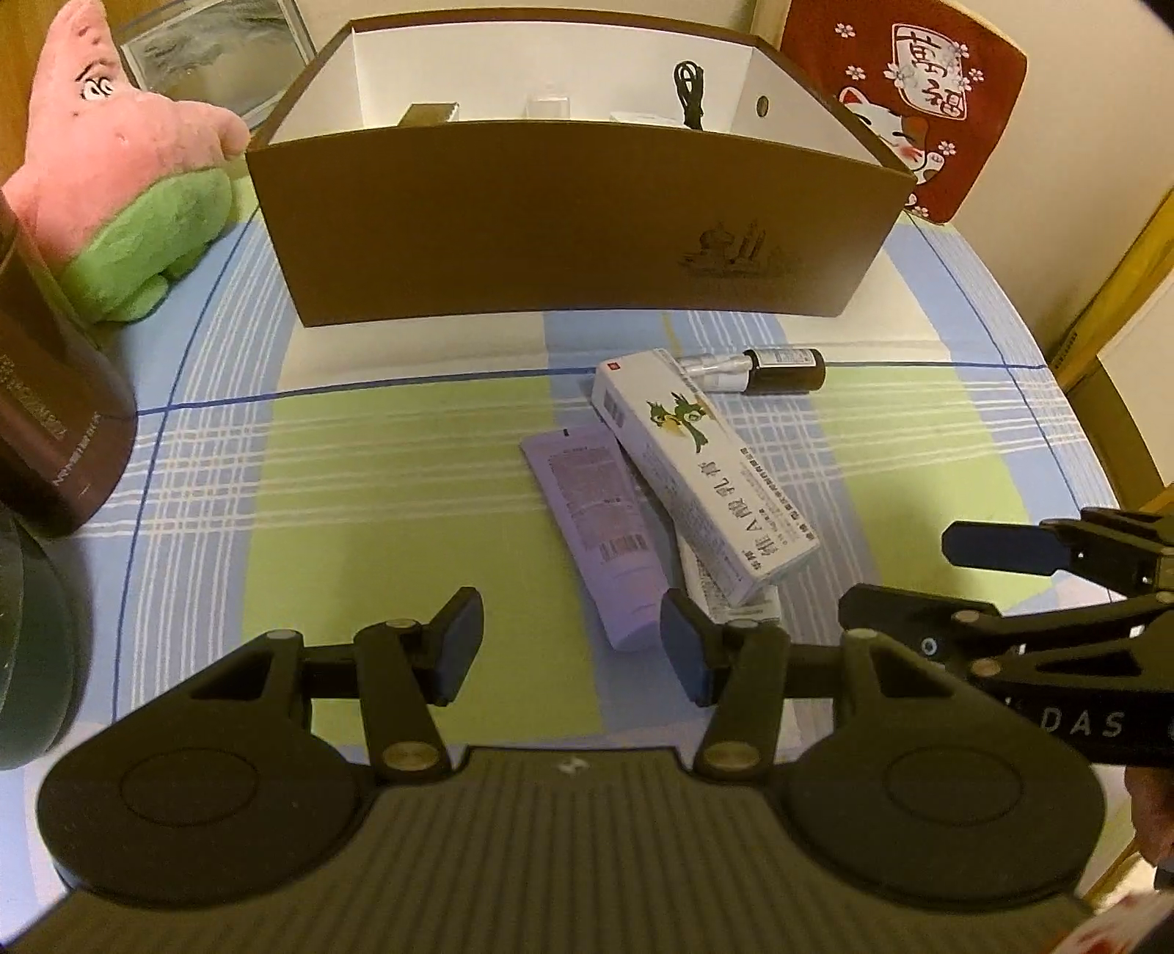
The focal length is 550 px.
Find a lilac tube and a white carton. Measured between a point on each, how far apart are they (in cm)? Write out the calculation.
Lilac tube: pixel (599, 514), depth ~ 22.3 cm
White carton: pixel (705, 478), depth ~ 21.7 cm
Gap across the image ~ 4.5 cm
Depth gap = 22.3 - 21.7 = 0.6 cm
Straight-line distance = sqrt(gap across the image**2 + depth gap**2) = sqrt(4.5**2 + 0.6**2) = 4.5 cm
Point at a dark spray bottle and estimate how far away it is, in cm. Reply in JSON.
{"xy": [778, 369], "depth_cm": 27.1}
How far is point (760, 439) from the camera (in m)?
0.272
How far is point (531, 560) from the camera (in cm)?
22.8
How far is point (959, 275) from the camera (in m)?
0.387
